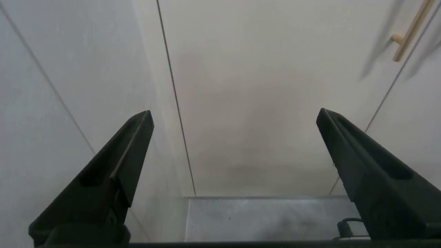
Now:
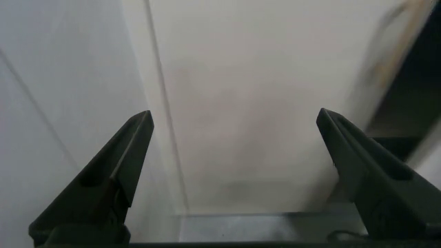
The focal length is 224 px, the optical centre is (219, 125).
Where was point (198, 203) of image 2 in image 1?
[206, 187]
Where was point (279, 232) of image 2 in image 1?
[287, 217]
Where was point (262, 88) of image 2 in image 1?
[271, 64]
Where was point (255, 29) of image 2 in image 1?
out of view
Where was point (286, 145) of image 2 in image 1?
[295, 125]
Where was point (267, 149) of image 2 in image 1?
[276, 130]
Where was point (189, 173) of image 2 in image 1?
[196, 156]
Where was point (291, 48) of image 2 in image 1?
[302, 19]
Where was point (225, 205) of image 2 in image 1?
[233, 188]
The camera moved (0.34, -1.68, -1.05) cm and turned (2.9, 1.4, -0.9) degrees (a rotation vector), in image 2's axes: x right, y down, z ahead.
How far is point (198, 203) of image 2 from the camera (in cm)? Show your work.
In image 1: (206, 187)
Lens distortion: small
Without the rotation = (206, 187) rotated by (-2.9, -1.4, 0.9) degrees = (199, 199)
Disparity in y = 199 − 203 = -4 px, too small to triangulate
Depth by eye ≈ 63.2 cm
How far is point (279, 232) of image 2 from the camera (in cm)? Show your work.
In image 1: (287, 217)
Lens distortion: small
Without the rotation = (287, 217) rotated by (-2.9, -1.4, 0.9) degrees = (281, 231)
Disparity in x = 281 − 279 = 2 px, too small to triangulate
Depth by eye ≈ 71.8 cm
